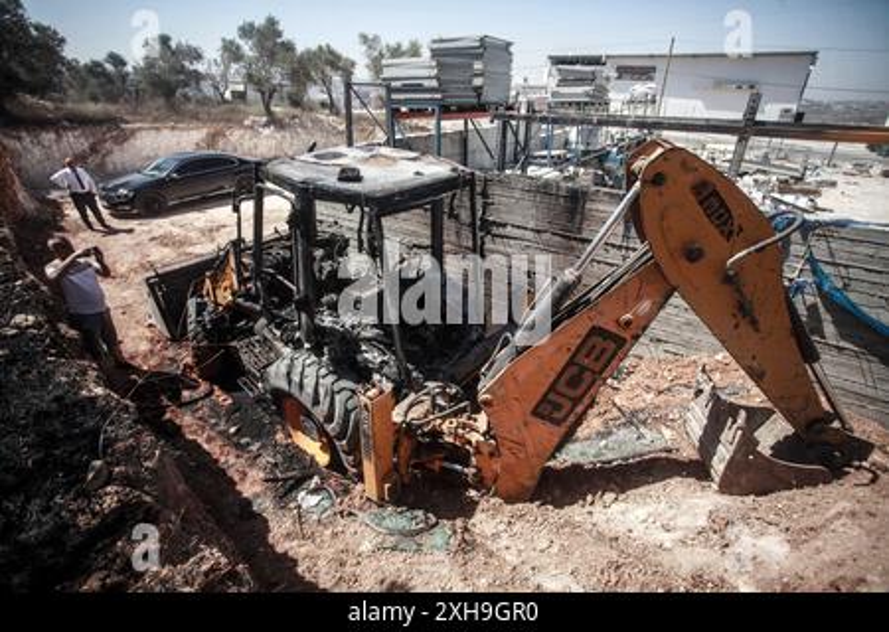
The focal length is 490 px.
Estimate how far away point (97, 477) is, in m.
2.849
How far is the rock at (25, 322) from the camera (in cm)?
445.7
